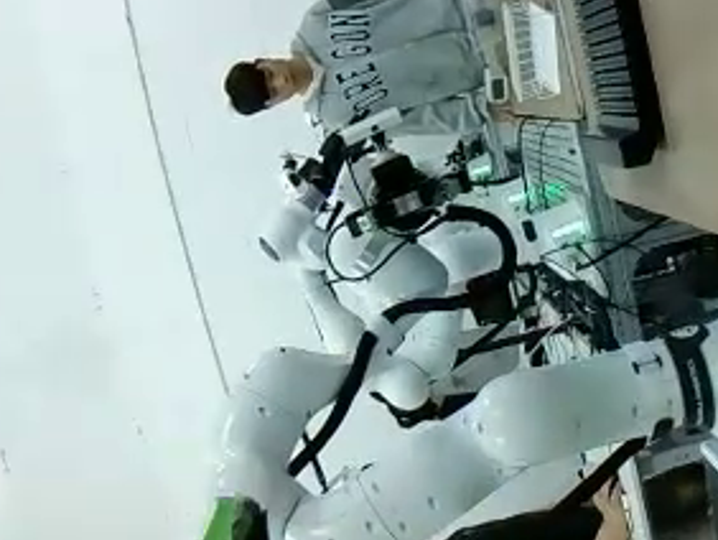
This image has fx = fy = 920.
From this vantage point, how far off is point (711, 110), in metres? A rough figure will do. The camera is 0.72 metres from point (711, 110).
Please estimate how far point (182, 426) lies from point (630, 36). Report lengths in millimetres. Looks like 5084 millimetres.
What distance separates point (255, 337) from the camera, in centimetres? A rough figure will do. That's 554 centimetres.
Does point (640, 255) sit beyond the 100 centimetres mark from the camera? yes
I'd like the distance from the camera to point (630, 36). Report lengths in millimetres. Maybe 843 millimetres.
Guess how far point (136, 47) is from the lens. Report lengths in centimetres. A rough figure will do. Maybe 502 centimetres.
